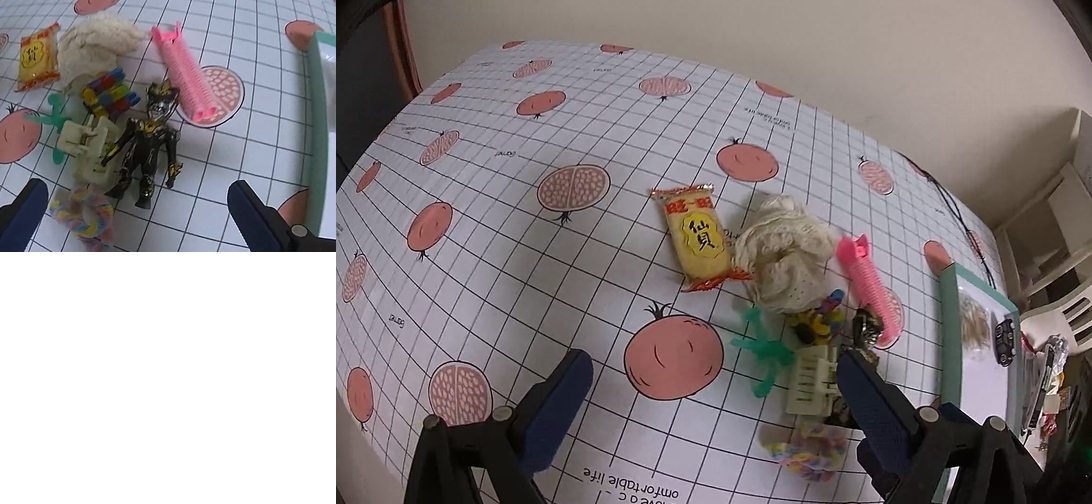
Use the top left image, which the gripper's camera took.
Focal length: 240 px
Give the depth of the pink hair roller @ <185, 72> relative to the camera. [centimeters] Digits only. 19
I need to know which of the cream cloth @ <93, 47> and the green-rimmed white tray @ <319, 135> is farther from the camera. cream cloth
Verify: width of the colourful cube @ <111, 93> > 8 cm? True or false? False.
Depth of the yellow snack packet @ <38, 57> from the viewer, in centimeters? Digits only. 23
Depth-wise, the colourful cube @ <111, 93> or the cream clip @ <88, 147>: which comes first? cream clip
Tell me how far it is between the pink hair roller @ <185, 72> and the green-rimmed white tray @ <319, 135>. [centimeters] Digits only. 13
